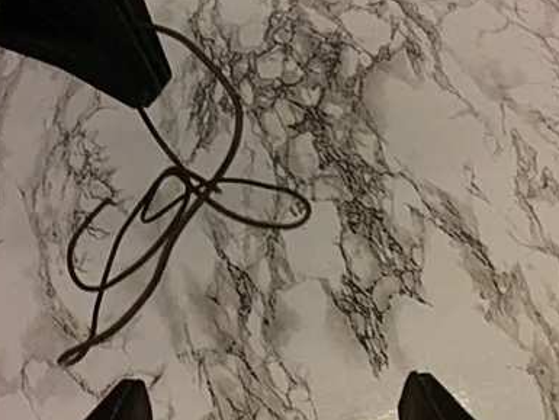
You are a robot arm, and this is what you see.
From where the picture was taken, the spot at pixel (x=238, y=208) is about 34.9cm away.
From where the picture was taken, the spot at pixel (x=362, y=90) is about 39.1cm away.
A string stretched from the spot at pixel (x=79, y=253) to the spot at pixel (x=96, y=231) would measure 2.0cm.
